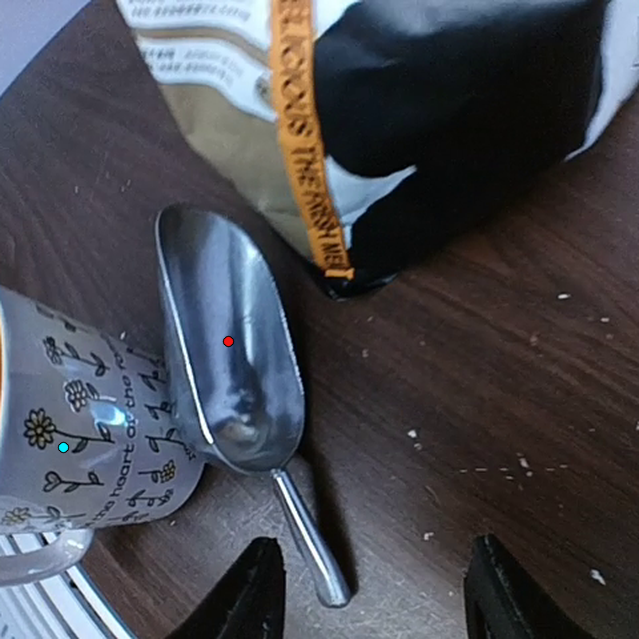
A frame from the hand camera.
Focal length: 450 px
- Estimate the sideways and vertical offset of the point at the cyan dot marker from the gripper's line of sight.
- 0.095 m to the left / 0.005 m up
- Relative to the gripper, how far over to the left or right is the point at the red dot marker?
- 0.058 m to the left
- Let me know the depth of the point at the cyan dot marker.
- about 0.113 m
